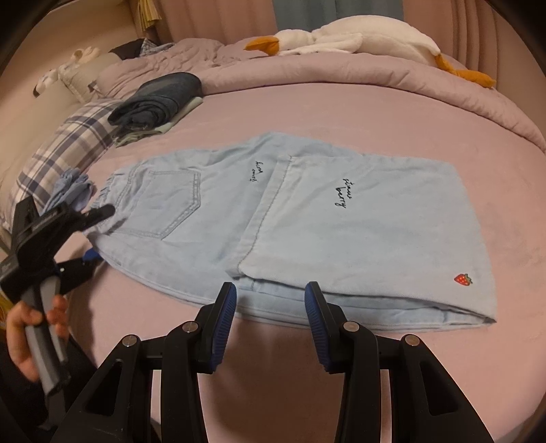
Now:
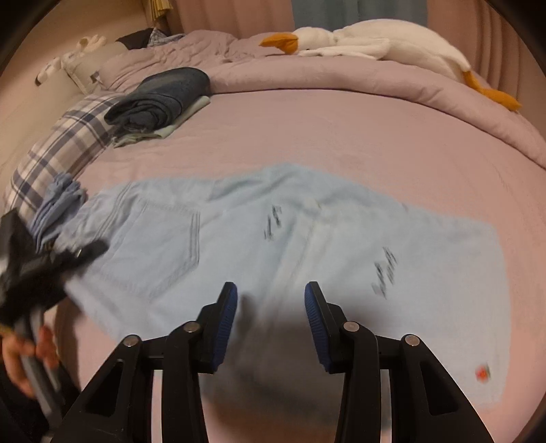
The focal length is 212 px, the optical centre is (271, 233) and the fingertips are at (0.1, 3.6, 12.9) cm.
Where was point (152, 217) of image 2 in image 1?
[161, 181]
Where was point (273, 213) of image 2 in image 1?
[256, 165]
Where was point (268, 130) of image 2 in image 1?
[254, 117]
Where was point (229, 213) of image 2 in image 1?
[223, 172]
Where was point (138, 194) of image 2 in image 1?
[147, 168]
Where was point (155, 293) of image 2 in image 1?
[165, 232]
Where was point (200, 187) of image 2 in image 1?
[199, 154]
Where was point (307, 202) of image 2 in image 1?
[282, 156]
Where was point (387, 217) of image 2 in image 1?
[347, 161]
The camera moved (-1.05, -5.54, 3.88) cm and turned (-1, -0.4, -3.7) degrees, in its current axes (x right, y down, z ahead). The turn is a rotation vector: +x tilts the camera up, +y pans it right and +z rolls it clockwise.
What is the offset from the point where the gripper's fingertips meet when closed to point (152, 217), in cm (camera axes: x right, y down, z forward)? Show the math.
Match in image 1: (161, 181)
Lens distortion: too large to triangulate
Estimated depth ≈ 18.2 cm
Right of the camera ≈ -11.5 cm
Down from the camera ≈ -1.6 cm
From the fingertips = (right, down, depth) - fingertips = (-11.5, -1.6, 18.2) - (0.1, 3.6, 12.9) = (-11.6, -5.2, 5.3) cm
Between the fingers? no
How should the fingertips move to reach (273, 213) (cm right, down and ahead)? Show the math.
Match in image 1: (256, 165)
Lens distortion: small
With the camera's turn undone = (256, 165) rotated by (1, 0.4, 3.7) degrees = (262, 160)
Parallax in y = 160 - 213 = -53 px
Pixels from centre = 160 - 233 = -73 px
Depth = (focal length * move down - pixels from centre * move ahead) / parallax = (212 * (-5.54) - (-73) * 3.88) / (-53) = (-1174.48 - (-283.24)) / (-53) = -891.24 / (-53) = 16.8 cm
Right of the camera = (x - centre x) * depth / focal length = (273 - 271) * 16.8 / 212 = 0.2 cm
Down from the camera = (y - centre y) * depth / focal length = (213 - 233) * 16.8 / 212 = -1.6 cm
From the fingertips = (right, down, depth) - fingertips = (0.2, -1.6, 16.8) - (0.1, 3.6, 12.9) = (0.1, -5.2, 3.9) cm
Between the fingers? no
